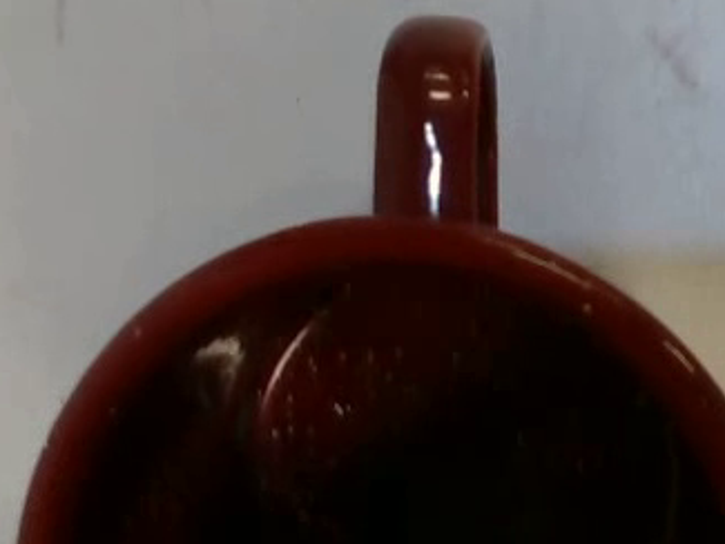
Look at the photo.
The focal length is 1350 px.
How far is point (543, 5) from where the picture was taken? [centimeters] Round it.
25 centimeters.
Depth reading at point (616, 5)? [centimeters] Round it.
24 centimeters.
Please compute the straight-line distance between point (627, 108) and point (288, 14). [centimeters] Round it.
7 centimeters.
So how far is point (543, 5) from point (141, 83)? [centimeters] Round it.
8 centimeters.
